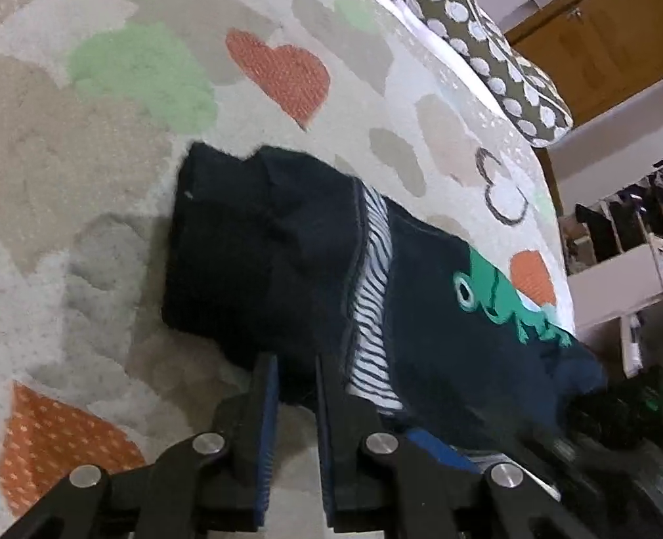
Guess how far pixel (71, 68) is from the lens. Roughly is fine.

Estimated at 6 in.

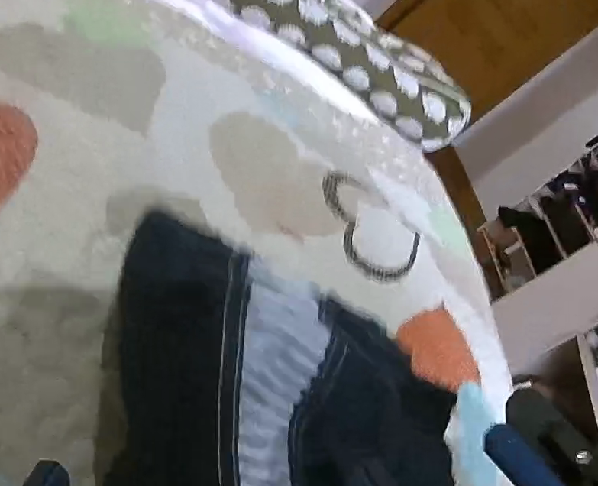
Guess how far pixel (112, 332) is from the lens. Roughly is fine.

Estimated at 7 in.

